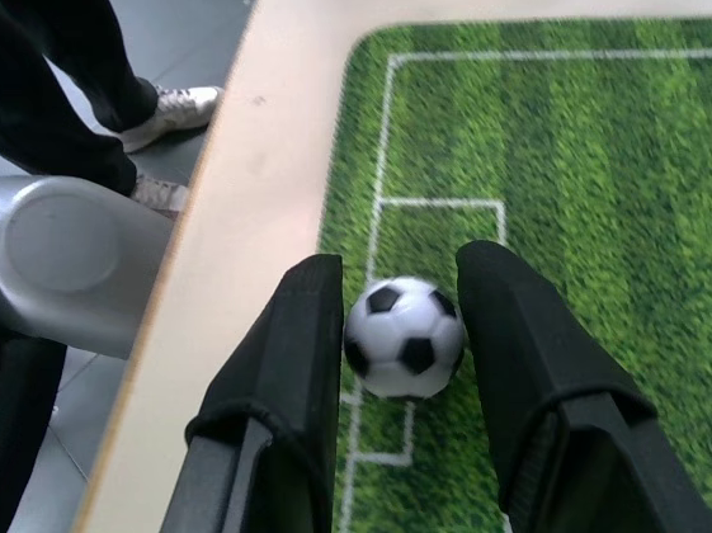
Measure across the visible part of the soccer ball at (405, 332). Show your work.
True size ≈ 2.1 cm
Edges: (405, 276), (405, 397)
Size in pixels = 397 - 276 = 121 px
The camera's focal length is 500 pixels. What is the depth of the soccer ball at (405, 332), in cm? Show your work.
Distance from the camera = focal length × true size / size in pixels = 500 × 2.1 / 121 = 8.7 cm
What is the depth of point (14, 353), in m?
0.28
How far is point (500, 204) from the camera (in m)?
0.12
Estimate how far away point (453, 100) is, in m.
0.14
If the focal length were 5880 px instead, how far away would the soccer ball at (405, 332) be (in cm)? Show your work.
Distance from the camera = focal length × true size / size in pixels = 5880 × 2.1 / 121 = 102.0 cm
